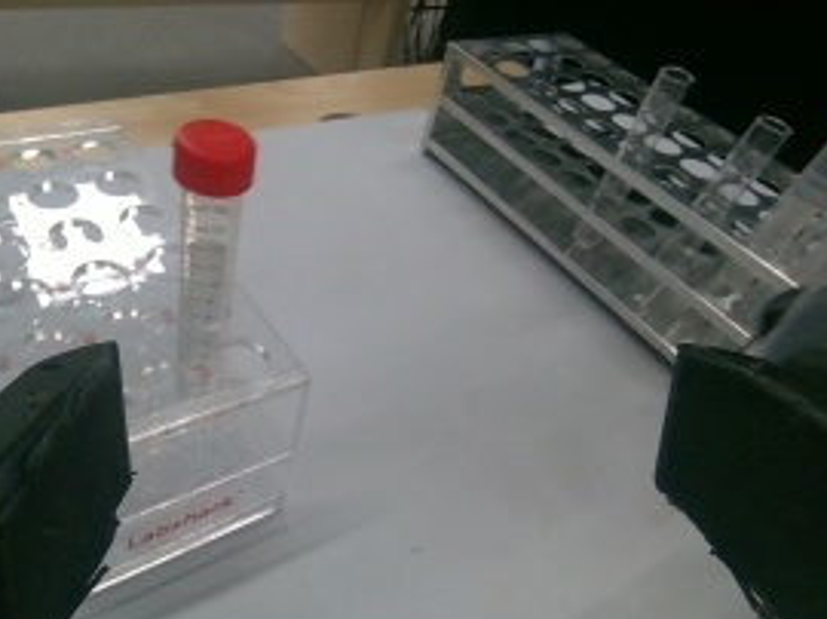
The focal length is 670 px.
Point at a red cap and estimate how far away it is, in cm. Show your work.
Pixel: (212, 145)
Edges: (177, 153), (253, 163)
Span in the image = √((253 - 177)² + (163 - 153)²) = 77 px
Real span ≈ 1.9 cm
Distance from the camera = focal length × real span / span in the image = 670 × 1.9 / 77 = 16.5 cm
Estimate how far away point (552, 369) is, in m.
0.320
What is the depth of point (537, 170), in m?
0.366
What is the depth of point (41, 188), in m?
0.236
